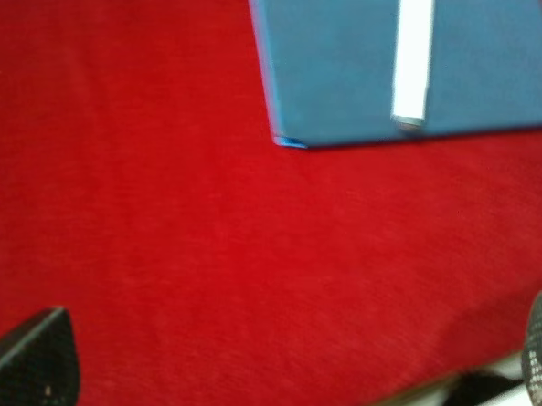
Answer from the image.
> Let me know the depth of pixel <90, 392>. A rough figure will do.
13 inches
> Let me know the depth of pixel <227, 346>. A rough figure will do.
13 inches
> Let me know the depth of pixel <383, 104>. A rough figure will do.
15 inches
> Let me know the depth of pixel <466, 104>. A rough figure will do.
16 inches
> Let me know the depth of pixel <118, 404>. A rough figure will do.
13 inches
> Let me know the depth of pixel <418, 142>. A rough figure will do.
15 inches
